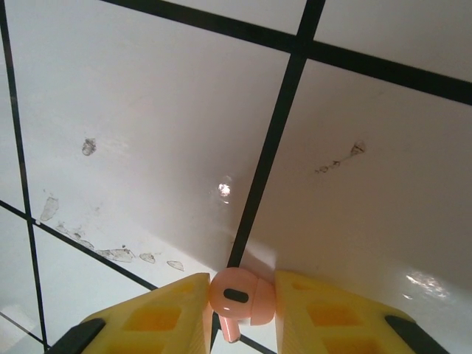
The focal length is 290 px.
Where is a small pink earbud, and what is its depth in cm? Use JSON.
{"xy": [240, 295], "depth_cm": 8.9}
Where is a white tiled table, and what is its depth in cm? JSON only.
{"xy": [147, 110], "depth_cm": 8.7}
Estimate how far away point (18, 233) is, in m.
0.145
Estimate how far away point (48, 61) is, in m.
0.096
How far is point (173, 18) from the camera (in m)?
0.074
